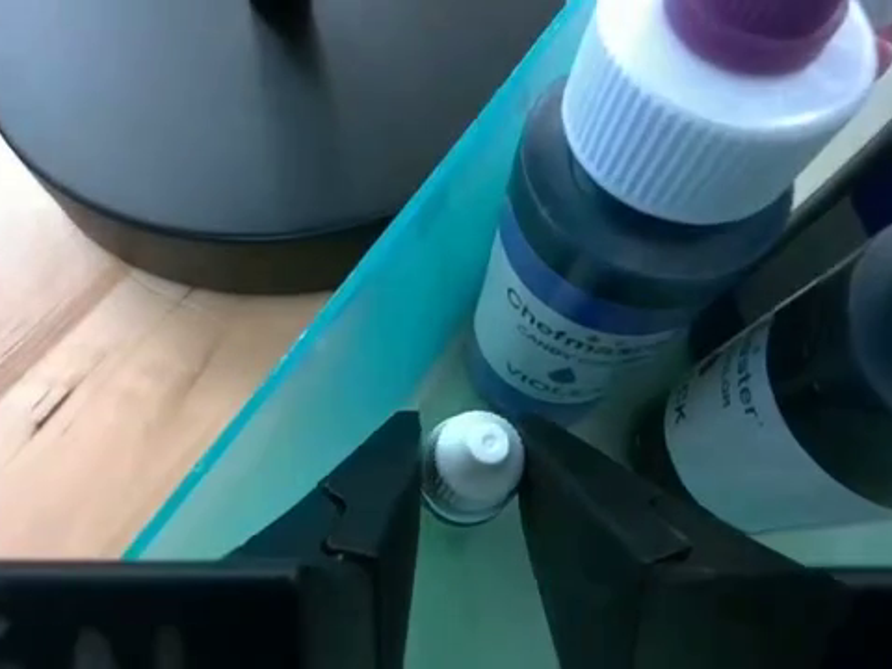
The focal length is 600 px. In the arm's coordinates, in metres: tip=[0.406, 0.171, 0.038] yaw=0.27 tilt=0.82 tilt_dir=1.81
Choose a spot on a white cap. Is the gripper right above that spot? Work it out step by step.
White cap: pixel (697, 136)
Where the gripper would land: (477, 445)
Error right in the picture ≈ 0.014 m
Error up in the picture ≈ 0.011 m
Picture right, in the arm's axes = (cos(yaw), sin(yaw)) = (cos(0.27), sin(0.27)) = (0.964, 0.267)
Picture up, in the arm's axes = (-sin(yaw), cos(yaw)) = (-0.267, 0.964)
Move = error right × picture right + error up × picture up = 0.014 × (0.964, 0.267) + 0.011 × (-0.267, 0.964) = (0.011, 0.014) m
New position = tip + move = (0.406, 0.171) + (0.011, 0.014) = (0.417, 0.185) m
Distance to move = √(0.011² + 0.014²) = 0.018 m
Lined up (within 0.02 m)? 0.018 < 0.02, so yes
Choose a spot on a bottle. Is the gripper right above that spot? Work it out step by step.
Bottle: pixel (660, 164)
Where the gripper would land: (477, 445)
Error right in the picture ≈ 0.012 m
Error up in the picture ≈ 0.011 m
Picture right, in the arm's axes = (cos(yaw), sin(yaw)) = (cos(0.27), sin(0.27)) = (0.964, 0.267)
Picture up, in the arm's axes = (-sin(yaw), cos(yaw)) = (-0.267, 0.964)
Move = error right × picture right + error up × picture up = 0.012 × (0.964, 0.267) + 0.011 × (-0.267, 0.964) = (0.009, 0.014) m
New position = tip + move = (0.406, 0.171) + (0.009, 0.014) = (0.415, 0.185) m
Distance to move = √(0.009² + 0.014²) = 0.017 m
Lined up (within 0.02 m)? 0.017 < 0.02, so yes
